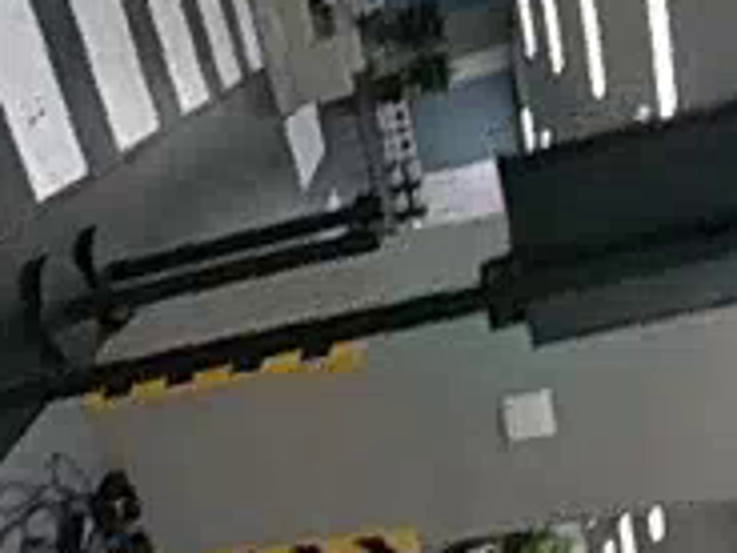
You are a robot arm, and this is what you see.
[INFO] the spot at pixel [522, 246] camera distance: 1460 millimetres.
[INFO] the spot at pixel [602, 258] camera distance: 1388 millimetres.
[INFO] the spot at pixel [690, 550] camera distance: 8505 millimetres.
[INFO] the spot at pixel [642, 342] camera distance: 2253 millimetres.
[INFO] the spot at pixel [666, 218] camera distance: 1424 millimetres.
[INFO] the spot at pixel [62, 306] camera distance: 2240 millimetres.
